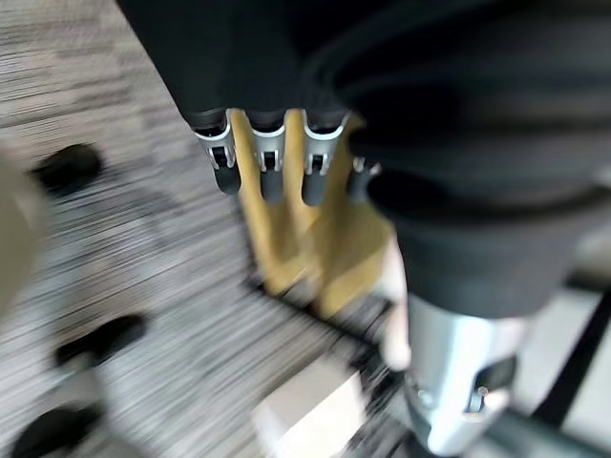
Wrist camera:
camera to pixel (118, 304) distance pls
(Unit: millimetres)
about 597mm
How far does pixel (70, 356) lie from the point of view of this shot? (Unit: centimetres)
about 55.3cm
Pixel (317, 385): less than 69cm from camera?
no
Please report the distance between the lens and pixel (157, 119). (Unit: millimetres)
about 591mm
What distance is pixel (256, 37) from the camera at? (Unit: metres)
about 0.052m
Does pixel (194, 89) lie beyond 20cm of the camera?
no
